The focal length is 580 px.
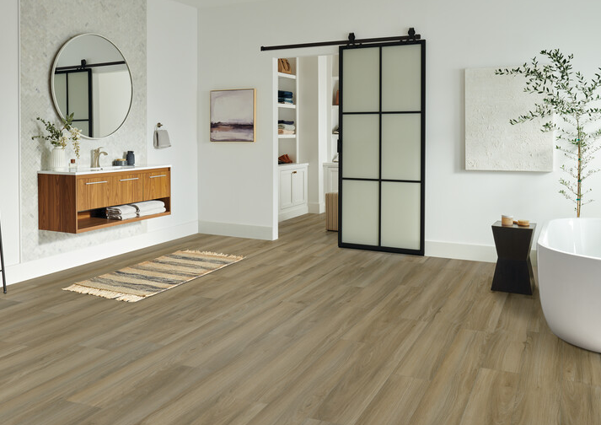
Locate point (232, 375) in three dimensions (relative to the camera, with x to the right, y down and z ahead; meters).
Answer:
(-0.34, 0.82, 2.88)

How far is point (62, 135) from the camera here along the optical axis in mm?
5044

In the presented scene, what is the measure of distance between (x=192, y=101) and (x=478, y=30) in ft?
10.9

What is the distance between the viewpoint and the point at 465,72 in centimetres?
536

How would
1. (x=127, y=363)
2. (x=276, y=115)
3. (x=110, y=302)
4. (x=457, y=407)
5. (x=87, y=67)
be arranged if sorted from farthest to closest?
1. (x=276, y=115)
2. (x=87, y=67)
3. (x=110, y=302)
4. (x=127, y=363)
5. (x=457, y=407)

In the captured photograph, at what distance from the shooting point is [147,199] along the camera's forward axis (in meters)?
5.62

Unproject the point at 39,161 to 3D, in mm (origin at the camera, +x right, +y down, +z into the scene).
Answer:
(-2210, -431, 4863)

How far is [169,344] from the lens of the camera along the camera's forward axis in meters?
3.32

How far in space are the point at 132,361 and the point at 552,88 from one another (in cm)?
414

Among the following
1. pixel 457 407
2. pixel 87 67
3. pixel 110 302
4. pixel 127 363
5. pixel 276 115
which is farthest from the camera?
pixel 276 115

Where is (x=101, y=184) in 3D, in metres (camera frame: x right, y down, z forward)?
(-1.74, -0.25, 5.02)

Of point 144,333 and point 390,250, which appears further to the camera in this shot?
point 390,250

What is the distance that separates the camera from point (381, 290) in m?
4.51

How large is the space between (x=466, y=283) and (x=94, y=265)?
332 cm

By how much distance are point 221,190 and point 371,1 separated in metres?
2.72

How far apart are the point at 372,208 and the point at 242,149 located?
1760 mm

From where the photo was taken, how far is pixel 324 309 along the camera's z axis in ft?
13.2

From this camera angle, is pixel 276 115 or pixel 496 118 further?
pixel 276 115

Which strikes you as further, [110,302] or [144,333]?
[110,302]

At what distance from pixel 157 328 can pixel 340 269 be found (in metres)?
2.08

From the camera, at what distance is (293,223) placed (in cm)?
791

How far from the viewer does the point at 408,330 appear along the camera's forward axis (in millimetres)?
3574

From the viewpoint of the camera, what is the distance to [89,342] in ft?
10.9
